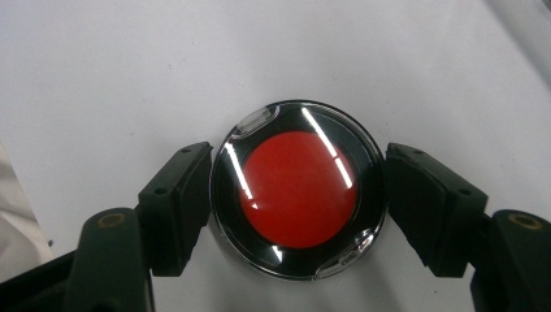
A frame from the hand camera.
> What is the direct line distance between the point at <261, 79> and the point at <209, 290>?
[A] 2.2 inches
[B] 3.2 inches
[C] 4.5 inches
B
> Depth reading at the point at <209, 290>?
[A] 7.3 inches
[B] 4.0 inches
B
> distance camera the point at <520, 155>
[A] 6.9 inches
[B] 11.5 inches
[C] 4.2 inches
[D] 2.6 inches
C
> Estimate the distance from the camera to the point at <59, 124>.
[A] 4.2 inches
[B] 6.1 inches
A
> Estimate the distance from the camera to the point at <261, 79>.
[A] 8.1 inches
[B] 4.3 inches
B
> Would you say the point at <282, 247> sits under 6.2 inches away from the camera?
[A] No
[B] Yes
B
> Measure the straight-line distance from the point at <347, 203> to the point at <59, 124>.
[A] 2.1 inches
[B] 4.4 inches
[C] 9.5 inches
B
